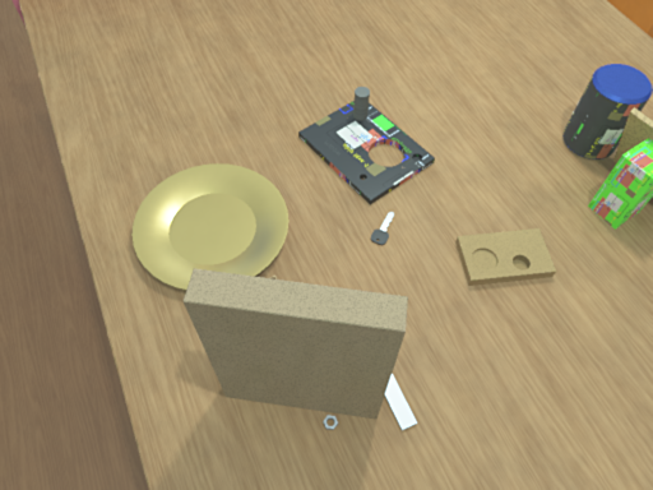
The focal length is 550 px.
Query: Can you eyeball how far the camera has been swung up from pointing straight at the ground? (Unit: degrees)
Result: 33
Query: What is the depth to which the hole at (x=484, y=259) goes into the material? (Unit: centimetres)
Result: 0.4
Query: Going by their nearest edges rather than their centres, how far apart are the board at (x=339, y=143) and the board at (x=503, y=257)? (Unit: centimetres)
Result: 11.0
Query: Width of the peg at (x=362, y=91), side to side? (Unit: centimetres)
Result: 2.1
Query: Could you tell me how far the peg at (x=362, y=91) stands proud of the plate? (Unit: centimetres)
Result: 4.5
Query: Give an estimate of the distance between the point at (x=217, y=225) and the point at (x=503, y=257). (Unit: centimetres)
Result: 35.5
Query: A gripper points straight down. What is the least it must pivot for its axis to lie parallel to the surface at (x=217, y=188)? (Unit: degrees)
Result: 70
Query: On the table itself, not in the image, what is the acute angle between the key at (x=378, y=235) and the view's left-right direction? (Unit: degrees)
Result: 64
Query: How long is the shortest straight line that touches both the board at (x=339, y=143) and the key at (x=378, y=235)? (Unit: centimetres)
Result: 2.6
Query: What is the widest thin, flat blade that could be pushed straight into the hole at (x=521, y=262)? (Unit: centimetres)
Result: 2.1
